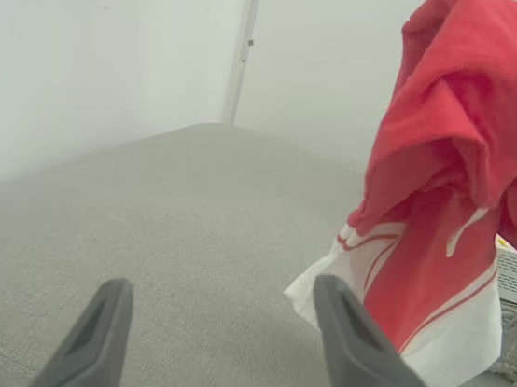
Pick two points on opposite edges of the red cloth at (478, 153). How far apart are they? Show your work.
True size ≈ 16.0 cm
Opposite edges: (437, 317), (516, 2)
Size in the image = √((516 − 437)² + (317 − 2)²) = 325 px
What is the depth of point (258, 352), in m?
0.397
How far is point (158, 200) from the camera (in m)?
0.621
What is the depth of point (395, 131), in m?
0.170
